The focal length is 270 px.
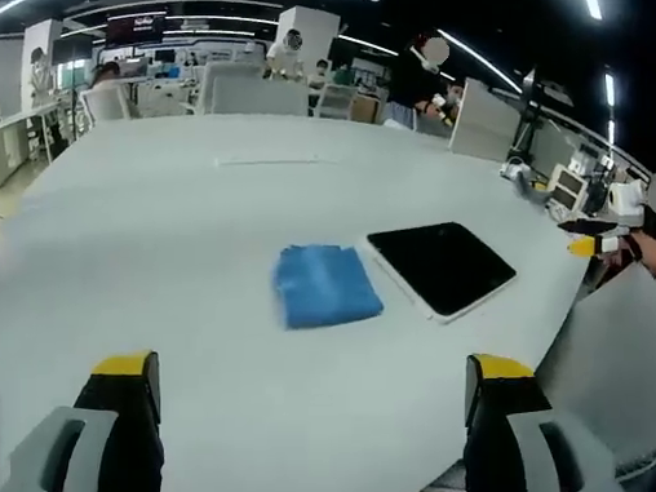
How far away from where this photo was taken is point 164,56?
3657 mm

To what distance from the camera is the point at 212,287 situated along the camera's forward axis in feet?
0.853

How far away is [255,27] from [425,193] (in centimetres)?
575.9

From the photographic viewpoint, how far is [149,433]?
5.8cm

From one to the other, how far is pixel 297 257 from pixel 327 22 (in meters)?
5.016

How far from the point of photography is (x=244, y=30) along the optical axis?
4.044 meters

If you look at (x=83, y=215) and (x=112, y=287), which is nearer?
(x=112, y=287)

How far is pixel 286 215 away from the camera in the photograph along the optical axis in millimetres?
399

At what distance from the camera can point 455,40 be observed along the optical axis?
3.596m

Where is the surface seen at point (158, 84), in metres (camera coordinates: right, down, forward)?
(-1.701, -1.677, 2.045)

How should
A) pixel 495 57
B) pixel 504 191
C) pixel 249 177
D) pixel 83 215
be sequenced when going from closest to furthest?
1. pixel 83 215
2. pixel 249 177
3. pixel 504 191
4. pixel 495 57

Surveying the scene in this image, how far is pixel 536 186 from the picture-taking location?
2.951 ft

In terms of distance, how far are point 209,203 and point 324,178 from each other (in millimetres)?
247

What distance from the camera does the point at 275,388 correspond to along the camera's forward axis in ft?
0.633

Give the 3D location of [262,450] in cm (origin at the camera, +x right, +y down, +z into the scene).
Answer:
(-4.3, 14.3, 14.9)

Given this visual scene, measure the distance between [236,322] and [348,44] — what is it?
4.927m

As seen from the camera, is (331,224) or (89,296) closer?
(89,296)

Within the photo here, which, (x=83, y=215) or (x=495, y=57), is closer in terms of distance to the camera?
(x=83, y=215)

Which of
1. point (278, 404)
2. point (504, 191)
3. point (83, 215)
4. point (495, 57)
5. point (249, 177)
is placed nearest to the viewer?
point (278, 404)

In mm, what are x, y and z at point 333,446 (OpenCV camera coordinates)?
(7, 146, 161)

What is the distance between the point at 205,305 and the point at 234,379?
0.083m

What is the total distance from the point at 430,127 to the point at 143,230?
1.669m

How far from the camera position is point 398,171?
70.5cm
